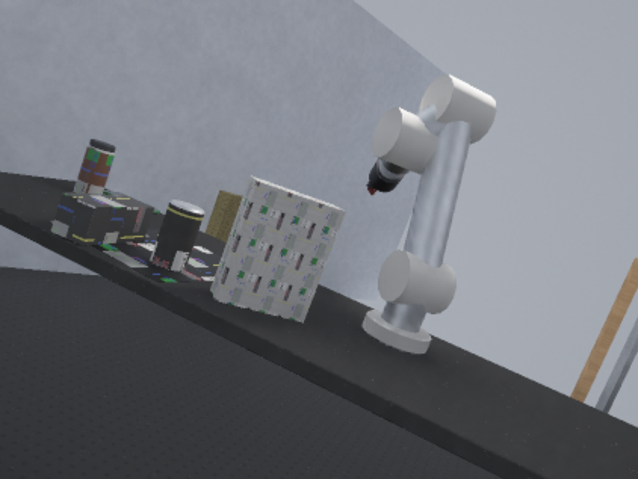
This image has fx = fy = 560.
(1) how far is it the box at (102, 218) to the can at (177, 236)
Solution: The estimated distance from the can at (177, 236) to the box at (102, 218) is 136 mm.
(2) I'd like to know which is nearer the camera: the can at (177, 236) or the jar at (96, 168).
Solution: In the depth comparison of the can at (177, 236) and the jar at (96, 168), the closer one is the can.
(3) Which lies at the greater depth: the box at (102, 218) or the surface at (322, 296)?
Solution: Of the two, the box at (102, 218) and the surface at (322, 296), the farther is the surface at (322, 296).
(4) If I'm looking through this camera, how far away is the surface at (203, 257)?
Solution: In camera coordinates, the surface at (203, 257) has a depth of 1209 mm.
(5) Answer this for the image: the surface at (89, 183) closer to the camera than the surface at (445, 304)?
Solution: No
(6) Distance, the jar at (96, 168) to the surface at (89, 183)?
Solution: distance from the jar at (96, 168) to the surface at (89, 183) is roughly 40 mm
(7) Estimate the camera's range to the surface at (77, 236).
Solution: Seen from the camera, the surface at (77, 236) lies at a depth of 974 mm.
